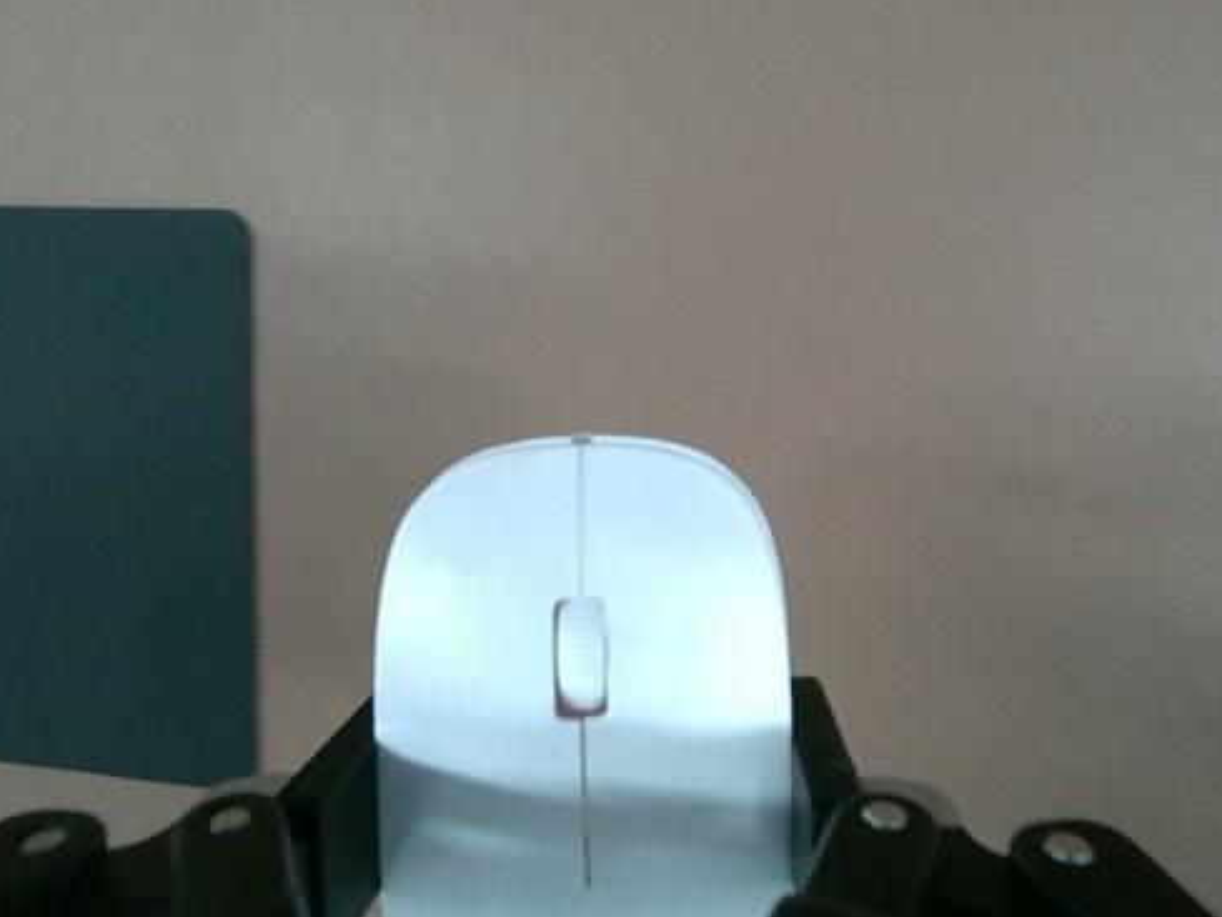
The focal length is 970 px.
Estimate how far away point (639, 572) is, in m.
0.129
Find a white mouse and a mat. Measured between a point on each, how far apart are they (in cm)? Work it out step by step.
White mouse: at (584, 640), depth ≈ 12.8 cm
Mat: at (58, 482), depth ≈ 34.7 cm
Offset in the image plane ≈ 20.7 cm
Depth offset = 34.7 - 12.8 = 21.9 cm
Total distance = sqrt(offset in the image plane^2 + depth offset^2) = sqrt(20.7^2 + 21.9^2) = 30.1 cm
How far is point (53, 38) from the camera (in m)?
0.333
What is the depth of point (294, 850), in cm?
10.8
